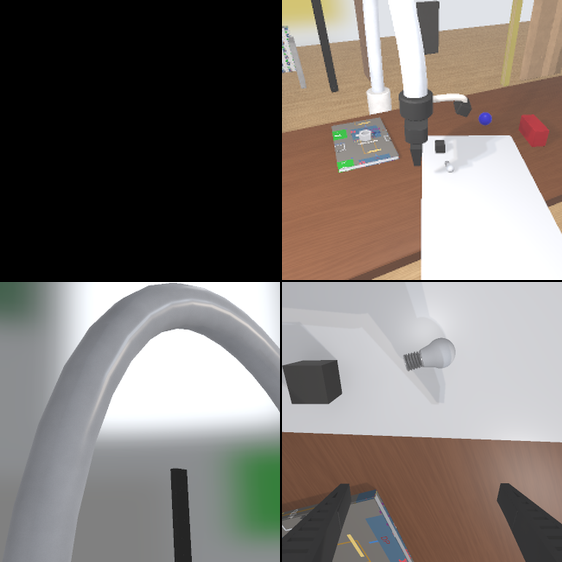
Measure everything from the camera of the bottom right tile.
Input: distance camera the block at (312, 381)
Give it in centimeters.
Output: 13.4
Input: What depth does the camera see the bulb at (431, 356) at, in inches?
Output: 5.3
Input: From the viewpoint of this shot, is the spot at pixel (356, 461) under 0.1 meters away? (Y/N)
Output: N.
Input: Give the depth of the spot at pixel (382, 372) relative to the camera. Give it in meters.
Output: 0.156
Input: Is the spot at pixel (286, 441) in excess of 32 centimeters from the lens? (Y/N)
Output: N.
